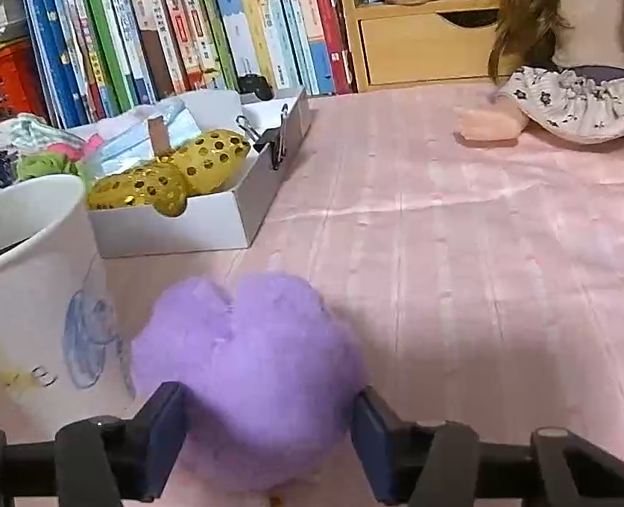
Point (561, 210) or the blue-scribbled cup at (27, 303): which one is nearer the camera? Reply in plain English. -> The blue-scribbled cup at (27, 303) is closer to the camera.
The purple pompom at (247, 377) or point (367, 285): which one is nearer the camera? Reply in plain English. -> The purple pompom at (247, 377) is closer to the camera.
Point (6, 320) or point (229, 151): which one is nearer the camera? Reply in plain English. -> Point (6, 320) is closer to the camera.
Point (283, 172) or point (101, 196): which one is nearer the camera? Reply in plain English. -> Point (101, 196) is closer to the camera.
Let me know the depth of point (574, 284). A rough figure will do. Reply in plain English. -> Roughly 236 millimetres.
